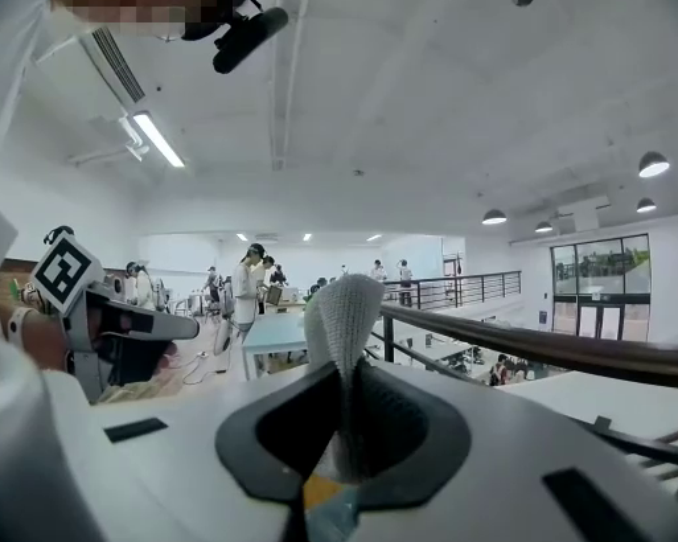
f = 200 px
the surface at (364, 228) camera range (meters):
3.98
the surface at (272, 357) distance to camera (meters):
2.71
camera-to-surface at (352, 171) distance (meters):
3.72
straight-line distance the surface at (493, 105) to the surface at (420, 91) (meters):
1.13
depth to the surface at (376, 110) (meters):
2.26
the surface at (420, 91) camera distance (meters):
1.89
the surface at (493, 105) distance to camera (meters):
1.83
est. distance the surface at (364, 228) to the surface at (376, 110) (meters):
2.18
